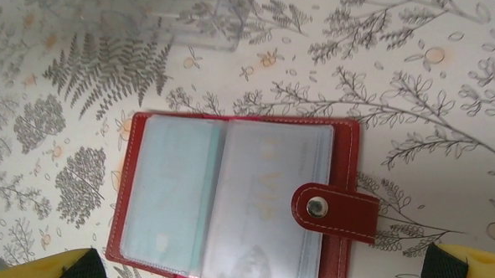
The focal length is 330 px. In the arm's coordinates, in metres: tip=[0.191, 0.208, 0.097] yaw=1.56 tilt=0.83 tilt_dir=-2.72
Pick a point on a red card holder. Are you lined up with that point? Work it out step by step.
Red card holder: pixel (331, 208)
Where the gripper would land if lowered straight down: (330, 250)
Gap right in the image: about 0.006 m
Gap up in the image: about 0.019 m
Image right, in the arm's axes = (cos(yaw), sin(yaw)) = (cos(1.56), sin(1.56)) = (0.011, 1.000)
Image up, in the arm's axes = (-sin(yaw), cos(yaw)) = (-1.000, 0.011)
Move = gap right * image right + gap up * image up = 0.006 * (0.011, 1.000) + 0.019 * (-1.000, 0.011) = (-0.019, 0.006) m
Goal = tip + move = (0.191, 0.208) + (-0.019, 0.006) = (0.172, 0.214) m
Length of the move = sqrt((-0.019)^2 + 0.006^2) = 0.01992 m
Lined up (within 0.02 m)? 0.01992 < 0.02, so yes
